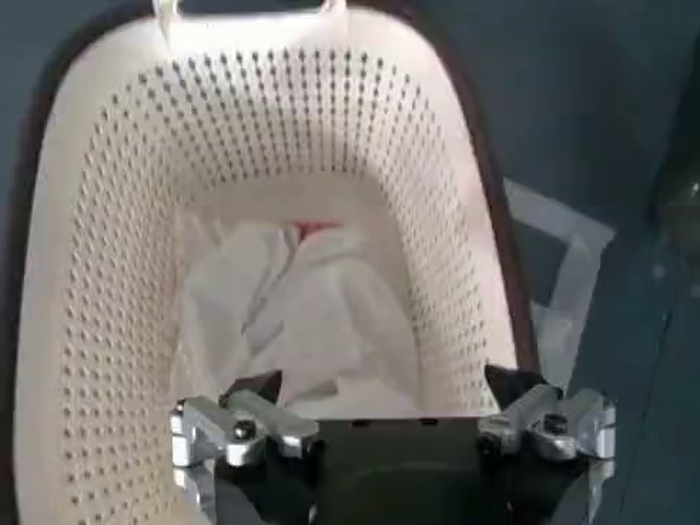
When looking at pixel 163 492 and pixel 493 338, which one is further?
pixel 163 492

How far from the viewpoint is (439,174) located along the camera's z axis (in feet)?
1.293

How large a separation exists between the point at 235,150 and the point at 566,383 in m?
0.439

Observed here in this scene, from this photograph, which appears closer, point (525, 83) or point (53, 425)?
point (53, 425)

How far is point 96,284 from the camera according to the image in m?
0.385

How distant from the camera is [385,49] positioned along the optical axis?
0.396 m

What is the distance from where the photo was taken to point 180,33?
1.293 ft

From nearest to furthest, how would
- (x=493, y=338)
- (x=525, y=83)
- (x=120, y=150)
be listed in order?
(x=493, y=338) < (x=120, y=150) < (x=525, y=83)

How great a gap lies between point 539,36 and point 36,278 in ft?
2.218

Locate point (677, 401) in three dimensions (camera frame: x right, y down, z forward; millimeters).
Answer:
(365, 155, 504)

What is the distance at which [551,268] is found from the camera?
1.795 ft

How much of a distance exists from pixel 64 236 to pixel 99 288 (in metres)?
0.057

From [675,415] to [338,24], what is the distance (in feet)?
1.734

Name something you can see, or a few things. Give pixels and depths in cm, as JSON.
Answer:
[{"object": "white basket", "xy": [96, 256], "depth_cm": 38.9}]

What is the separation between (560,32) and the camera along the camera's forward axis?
0.664 meters

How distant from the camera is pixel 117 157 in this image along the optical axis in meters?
0.422

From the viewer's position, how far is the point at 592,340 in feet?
1.711

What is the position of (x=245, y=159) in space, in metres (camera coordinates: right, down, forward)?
(-0.115, -0.114, 0.527)
